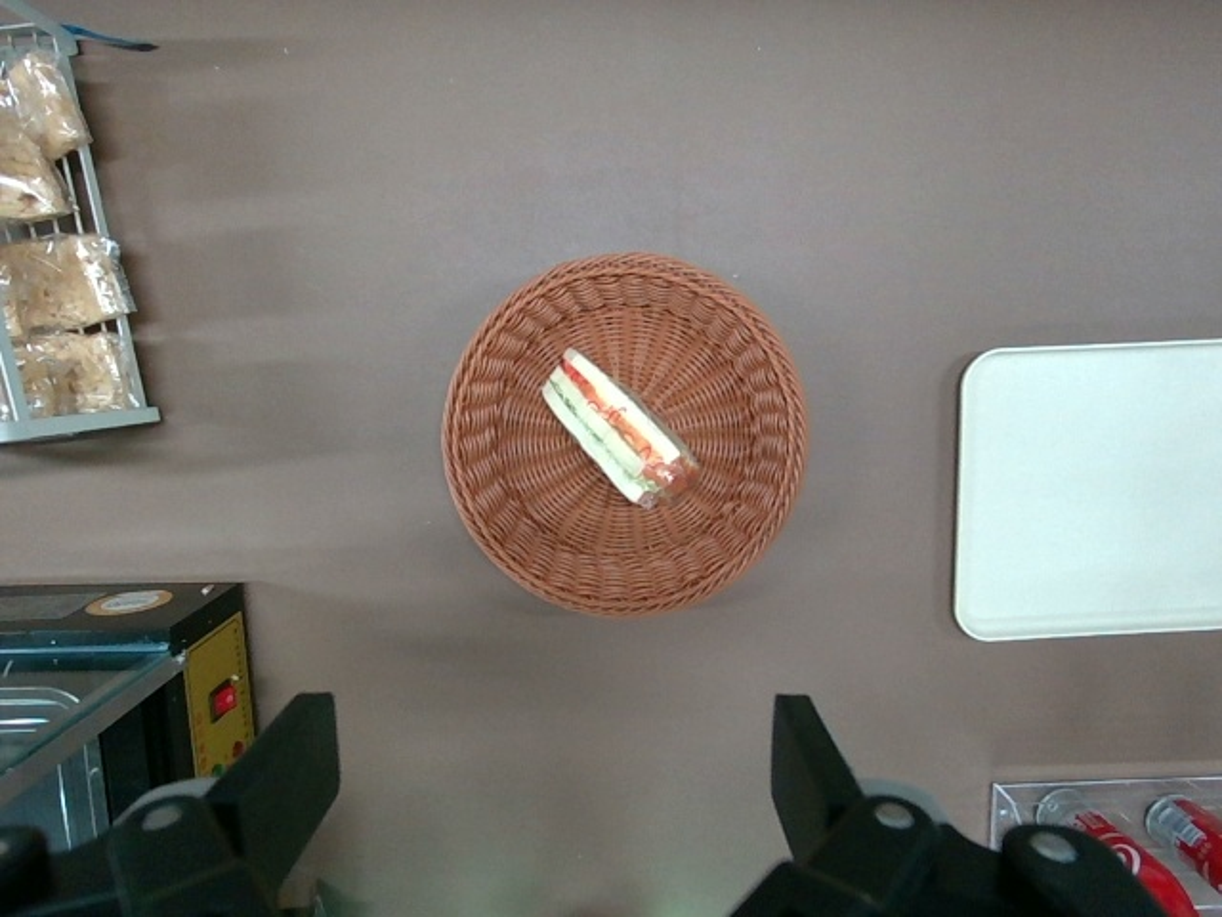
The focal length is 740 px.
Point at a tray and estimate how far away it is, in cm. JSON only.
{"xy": [1089, 533], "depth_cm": 64.4}
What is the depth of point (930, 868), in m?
0.094
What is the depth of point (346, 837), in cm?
67.7
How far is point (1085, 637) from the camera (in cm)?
66.0
